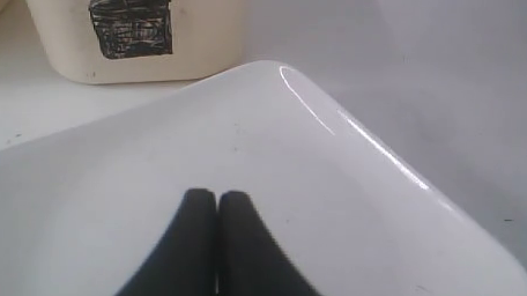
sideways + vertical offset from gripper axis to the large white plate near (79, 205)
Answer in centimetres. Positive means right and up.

-7.6, -11.4

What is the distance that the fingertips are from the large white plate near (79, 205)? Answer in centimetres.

22.8

